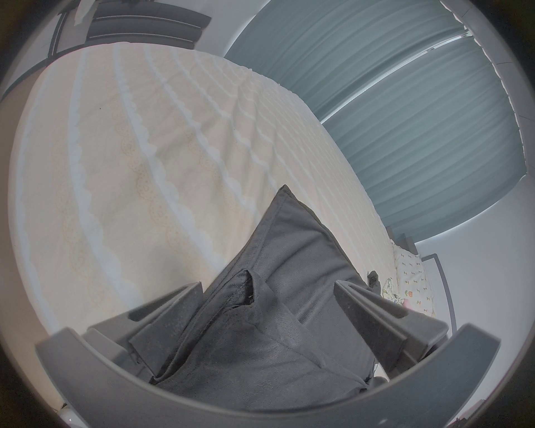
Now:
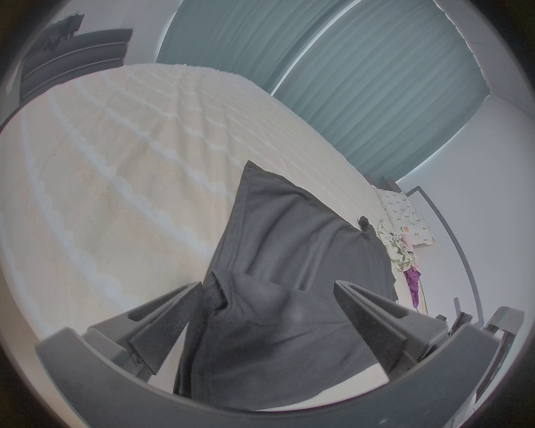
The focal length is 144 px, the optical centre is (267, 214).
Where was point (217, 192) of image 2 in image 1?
[246, 207]
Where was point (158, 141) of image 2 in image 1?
[206, 137]
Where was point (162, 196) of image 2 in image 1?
[193, 194]
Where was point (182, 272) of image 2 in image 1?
[186, 277]
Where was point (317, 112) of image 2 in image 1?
[358, 153]
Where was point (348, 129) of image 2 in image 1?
[384, 178]
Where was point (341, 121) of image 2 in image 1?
[379, 167]
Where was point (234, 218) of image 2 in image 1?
[254, 240]
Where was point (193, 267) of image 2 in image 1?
[198, 275]
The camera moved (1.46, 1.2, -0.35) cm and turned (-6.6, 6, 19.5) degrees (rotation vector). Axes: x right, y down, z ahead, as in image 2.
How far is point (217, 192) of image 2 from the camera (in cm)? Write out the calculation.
In image 1: (246, 207)
Lens distortion: small
Without the rotation = (246, 207) rotated by (6.6, -6, -19.5) degrees = (226, 200)
Disparity in x = 226 - 217 = 9 px, too small to triangulate
Depth: about 17.9 cm
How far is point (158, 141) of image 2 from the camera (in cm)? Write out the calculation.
In image 1: (206, 137)
Lens distortion: too large to triangulate
Depth: about 16.1 cm
